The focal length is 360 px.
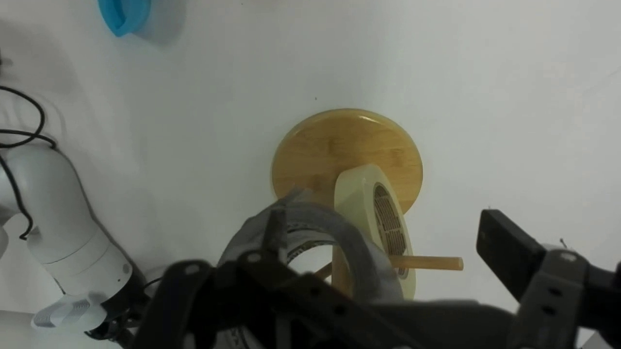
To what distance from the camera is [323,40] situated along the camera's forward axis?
0.32 meters

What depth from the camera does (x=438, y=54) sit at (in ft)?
1.04

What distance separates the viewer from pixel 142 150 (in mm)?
400

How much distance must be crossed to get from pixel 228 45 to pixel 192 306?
0.28m

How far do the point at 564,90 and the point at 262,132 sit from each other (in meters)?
0.29

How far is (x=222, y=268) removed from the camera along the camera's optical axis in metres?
0.12

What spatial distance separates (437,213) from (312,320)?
362mm

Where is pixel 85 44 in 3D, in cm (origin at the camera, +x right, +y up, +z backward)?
(-21.4, 12.3, -33.6)

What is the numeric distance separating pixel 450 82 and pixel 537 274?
0.870 ft

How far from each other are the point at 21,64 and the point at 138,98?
115 millimetres

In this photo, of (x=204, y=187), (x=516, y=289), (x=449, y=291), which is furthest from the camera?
(x=449, y=291)

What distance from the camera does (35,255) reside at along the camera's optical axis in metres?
0.42

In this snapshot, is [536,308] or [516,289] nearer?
[536,308]

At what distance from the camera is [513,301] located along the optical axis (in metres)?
0.49

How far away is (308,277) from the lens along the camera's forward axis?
3.83 inches

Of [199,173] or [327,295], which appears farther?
[199,173]

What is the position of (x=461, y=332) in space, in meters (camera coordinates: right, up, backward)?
(0.036, -0.038, -0.086)

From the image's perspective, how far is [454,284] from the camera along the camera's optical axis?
479mm

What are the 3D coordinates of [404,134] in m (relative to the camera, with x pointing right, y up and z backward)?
(0.093, 0.041, -0.355)

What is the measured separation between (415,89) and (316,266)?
265 millimetres

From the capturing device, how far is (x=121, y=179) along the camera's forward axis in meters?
0.43

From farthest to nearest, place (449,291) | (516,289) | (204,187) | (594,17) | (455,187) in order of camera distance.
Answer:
(449,291)
(204,187)
(455,187)
(594,17)
(516,289)

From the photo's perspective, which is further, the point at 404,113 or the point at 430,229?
the point at 430,229
